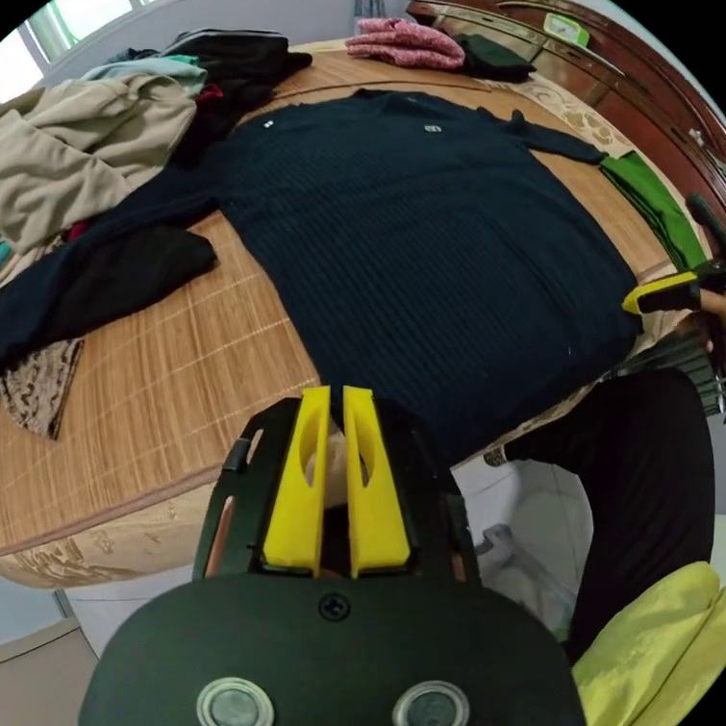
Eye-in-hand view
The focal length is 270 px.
Query: Identify the one closer to the camera: the surface at (x=298, y=186) or the surface at (x=106, y=448).
Result: the surface at (x=106, y=448)
Query: what is distance of the surface at (x=247, y=275) to the camera
Result: 33.2 cm
Query: Quick one: depth of the surface at (x=388, y=261)?
Result: 33.0 cm
Query: Estimate the distance between the camera and the surface at (x=279, y=247).
Result: 33.5 cm
